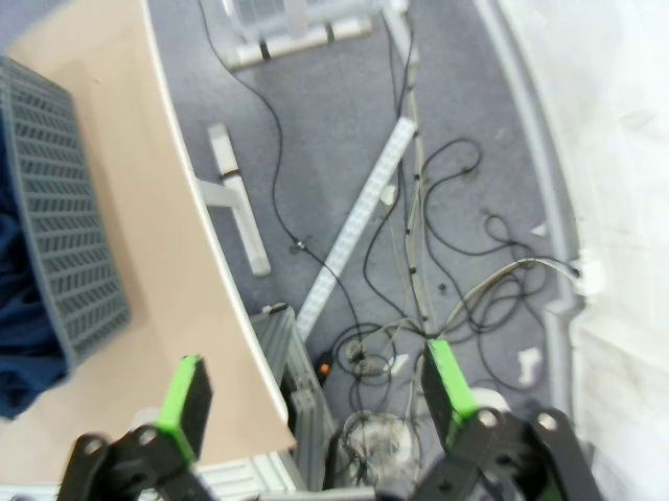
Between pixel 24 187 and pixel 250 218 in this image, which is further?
pixel 250 218

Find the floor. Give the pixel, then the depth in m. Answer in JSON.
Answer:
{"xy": [418, 209], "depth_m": 1.221}

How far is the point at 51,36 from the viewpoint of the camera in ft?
1.012

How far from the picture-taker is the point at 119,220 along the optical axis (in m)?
0.345

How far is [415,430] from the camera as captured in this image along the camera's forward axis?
131.5 cm

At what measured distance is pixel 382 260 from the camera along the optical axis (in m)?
1.242

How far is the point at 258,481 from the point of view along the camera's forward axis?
544mm

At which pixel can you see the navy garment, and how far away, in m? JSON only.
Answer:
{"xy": [21, 344], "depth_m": 0.218}

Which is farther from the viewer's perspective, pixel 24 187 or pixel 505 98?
pixel 505 98

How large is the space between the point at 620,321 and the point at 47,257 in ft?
4.690

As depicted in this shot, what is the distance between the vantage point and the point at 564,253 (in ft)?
4.017

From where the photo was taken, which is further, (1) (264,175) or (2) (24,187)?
(1) (264,175)

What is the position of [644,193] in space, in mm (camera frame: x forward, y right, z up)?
(783, 850, 187)

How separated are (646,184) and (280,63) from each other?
118.7 centimetres

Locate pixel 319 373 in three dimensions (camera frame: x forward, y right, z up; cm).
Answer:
(126.3, -5.2, -38.1)

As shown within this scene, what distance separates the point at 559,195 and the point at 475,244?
376mm

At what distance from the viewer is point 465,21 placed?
3.722 ft

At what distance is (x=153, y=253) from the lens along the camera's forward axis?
1.152 ft

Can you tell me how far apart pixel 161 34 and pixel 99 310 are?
127.9 cm
